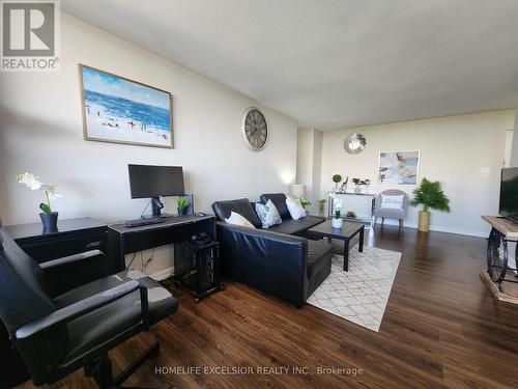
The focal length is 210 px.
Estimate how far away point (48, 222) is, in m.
1.492
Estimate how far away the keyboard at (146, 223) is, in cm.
196.1
